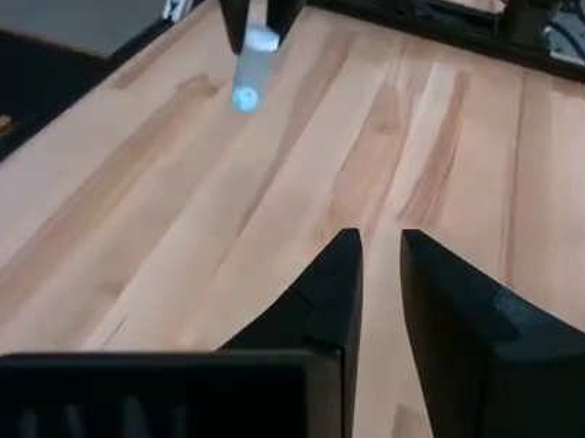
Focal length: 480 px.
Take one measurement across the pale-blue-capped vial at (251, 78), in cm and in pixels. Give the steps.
Physical size ≈ 6.7 cm
Edges: (243, 112), (265, 27)
Size in pixels = √((265 - 243)² + (112 - 27)²) = 88 px
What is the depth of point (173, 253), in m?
0.315
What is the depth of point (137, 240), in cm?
31.8
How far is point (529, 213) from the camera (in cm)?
38.4
